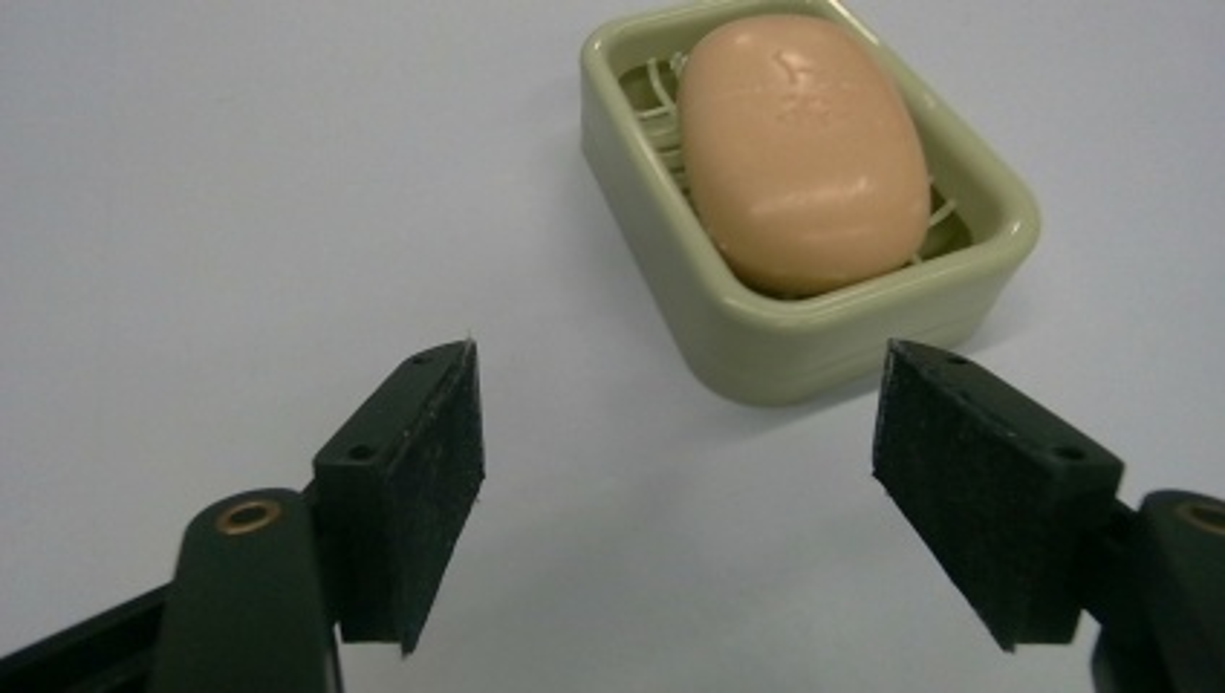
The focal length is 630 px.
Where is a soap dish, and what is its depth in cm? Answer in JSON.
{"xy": [764, 350], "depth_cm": 13.9}
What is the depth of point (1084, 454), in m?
0.065
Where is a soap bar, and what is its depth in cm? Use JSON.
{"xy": [804, 154], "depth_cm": 14.1}
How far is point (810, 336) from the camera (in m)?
0.136
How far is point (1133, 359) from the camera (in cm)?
15.9
